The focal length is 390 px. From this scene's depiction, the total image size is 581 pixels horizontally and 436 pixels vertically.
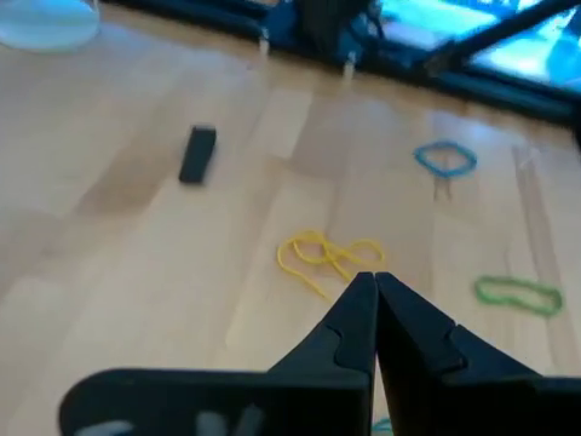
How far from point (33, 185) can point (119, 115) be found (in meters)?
0.102

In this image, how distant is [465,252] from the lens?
0.326 meters

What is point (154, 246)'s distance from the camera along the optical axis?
296 millimetres

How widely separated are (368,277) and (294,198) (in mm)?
246

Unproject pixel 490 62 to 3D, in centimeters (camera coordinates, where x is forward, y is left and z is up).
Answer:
(49.9, -26.7, 20.7)

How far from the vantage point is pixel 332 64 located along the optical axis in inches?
18.97

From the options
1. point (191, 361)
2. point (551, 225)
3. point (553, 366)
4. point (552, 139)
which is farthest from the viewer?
point (552, 139)

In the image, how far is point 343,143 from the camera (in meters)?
0.398

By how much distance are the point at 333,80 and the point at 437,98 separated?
5.23 inches

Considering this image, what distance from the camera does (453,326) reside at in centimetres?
7.0

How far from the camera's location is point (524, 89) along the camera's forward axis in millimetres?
485

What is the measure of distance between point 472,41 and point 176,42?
0.345m

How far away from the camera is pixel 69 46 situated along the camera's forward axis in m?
0.438

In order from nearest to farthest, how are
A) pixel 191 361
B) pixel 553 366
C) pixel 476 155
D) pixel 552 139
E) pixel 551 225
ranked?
pixel 191 361, pixel 553 366, pixel 551 225, pixel 476 155, pixel 552 139

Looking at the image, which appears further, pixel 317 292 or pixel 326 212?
pixel 326 212

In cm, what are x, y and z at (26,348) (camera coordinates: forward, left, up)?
(24.3, 15.5, -7.7)

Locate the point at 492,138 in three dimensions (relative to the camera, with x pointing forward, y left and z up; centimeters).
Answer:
(43.7, -23.5, 9.2)

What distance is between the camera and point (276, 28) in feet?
1.582

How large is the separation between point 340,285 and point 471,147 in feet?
0.807

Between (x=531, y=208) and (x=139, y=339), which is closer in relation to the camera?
(x=139, y=339)

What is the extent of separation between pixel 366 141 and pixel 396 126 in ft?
0.166

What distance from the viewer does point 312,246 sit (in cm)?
31.3

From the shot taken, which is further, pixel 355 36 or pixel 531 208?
pixel 355 36
